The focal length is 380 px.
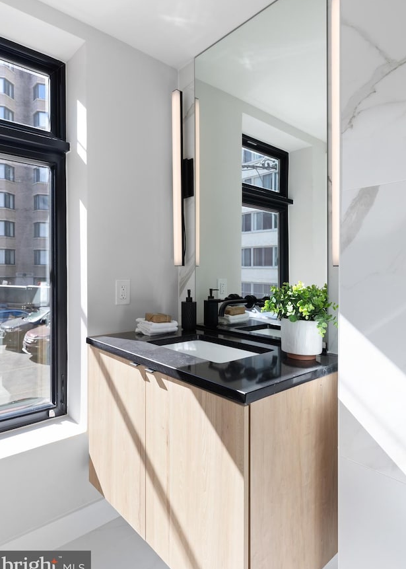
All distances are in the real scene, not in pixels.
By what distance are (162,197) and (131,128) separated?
39cm

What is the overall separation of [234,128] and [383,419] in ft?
4.94

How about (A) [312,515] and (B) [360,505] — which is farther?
(A) [312,515]

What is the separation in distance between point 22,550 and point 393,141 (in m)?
2.03

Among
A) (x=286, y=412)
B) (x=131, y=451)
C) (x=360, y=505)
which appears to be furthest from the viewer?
(x=131, y=451)

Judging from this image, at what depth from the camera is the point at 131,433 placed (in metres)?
1.49

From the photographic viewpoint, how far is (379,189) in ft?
2.78

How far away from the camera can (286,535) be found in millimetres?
1138

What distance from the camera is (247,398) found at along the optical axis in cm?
101

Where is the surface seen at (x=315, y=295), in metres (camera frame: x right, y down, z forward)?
(0.42, 0.04, 1.39)

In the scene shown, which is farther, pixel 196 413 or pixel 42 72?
pixel 42 72

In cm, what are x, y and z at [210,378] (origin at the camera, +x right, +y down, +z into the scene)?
(2, 28, 113)

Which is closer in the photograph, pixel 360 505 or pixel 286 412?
pixel 360 505

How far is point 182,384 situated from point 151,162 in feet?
4.38

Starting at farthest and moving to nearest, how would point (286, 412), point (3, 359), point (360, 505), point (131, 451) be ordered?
point (3, 359)
point (131, 451)
point (286, 412)
point (360, 505)

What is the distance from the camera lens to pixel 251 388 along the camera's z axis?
1.04 metres

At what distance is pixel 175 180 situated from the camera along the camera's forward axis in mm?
2131

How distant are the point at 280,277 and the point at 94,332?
937 mm

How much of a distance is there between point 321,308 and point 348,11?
879 millimetres

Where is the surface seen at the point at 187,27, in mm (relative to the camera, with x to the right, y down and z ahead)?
(-77, -1249, 1841)

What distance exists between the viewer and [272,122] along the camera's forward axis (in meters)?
1.69

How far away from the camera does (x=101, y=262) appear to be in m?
1.87

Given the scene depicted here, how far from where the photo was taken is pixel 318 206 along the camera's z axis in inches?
60.2
